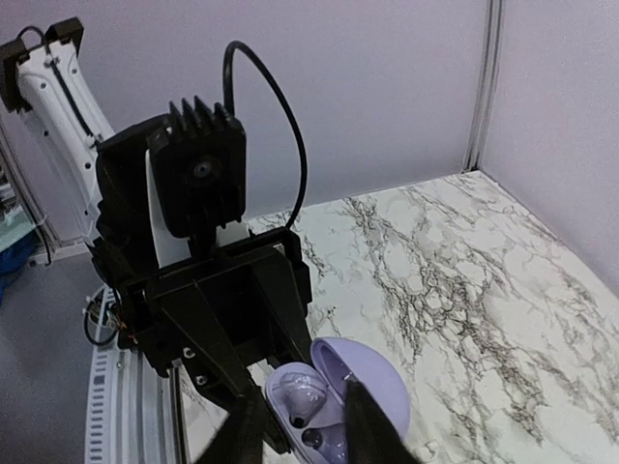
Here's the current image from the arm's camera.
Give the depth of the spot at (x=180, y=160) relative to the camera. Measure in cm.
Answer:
10.8cm
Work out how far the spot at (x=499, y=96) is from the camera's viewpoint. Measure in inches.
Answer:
24.9in
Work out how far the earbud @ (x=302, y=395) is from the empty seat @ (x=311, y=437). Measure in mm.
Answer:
15mm
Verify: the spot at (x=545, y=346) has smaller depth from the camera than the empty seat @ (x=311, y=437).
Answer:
No
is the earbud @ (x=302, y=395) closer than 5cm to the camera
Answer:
No
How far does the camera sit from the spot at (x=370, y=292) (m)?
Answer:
0.474m
